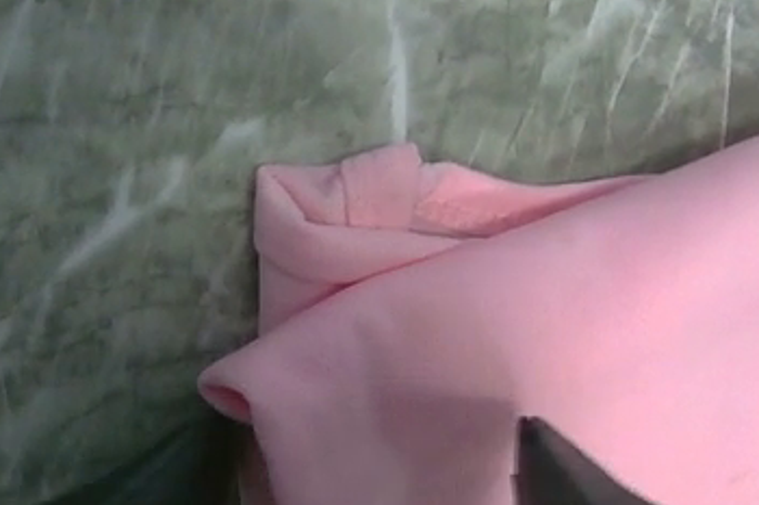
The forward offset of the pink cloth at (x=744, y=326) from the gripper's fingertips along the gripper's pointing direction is 4.2 centimetres.
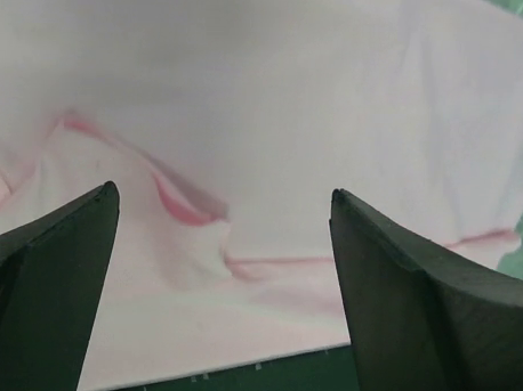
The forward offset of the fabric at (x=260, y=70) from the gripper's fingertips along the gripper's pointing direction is 13.2 centimetres.
